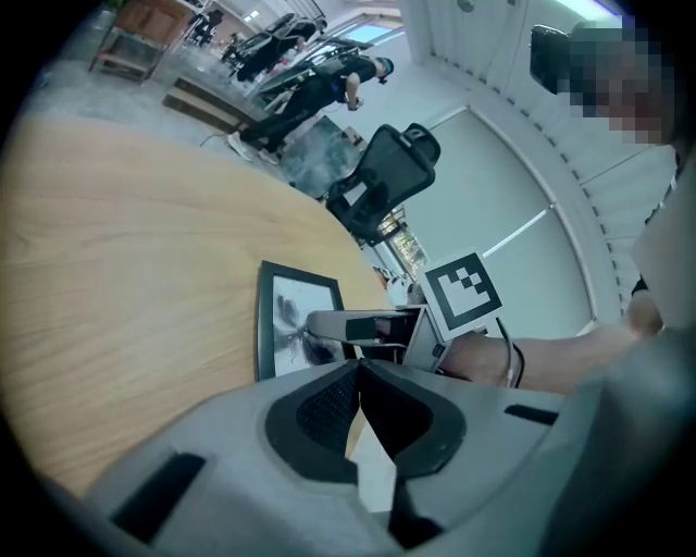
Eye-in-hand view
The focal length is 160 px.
Prompt: Find a chair. Give the pixel, then the depth in inches.
Response: <381, 180>, 37.0 in

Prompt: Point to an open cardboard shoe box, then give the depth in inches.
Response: I don't see any open cardboard shoe box in this image.

Prompt: please estimate depth for pixel <251, 330>
Response: About 5.6 in.

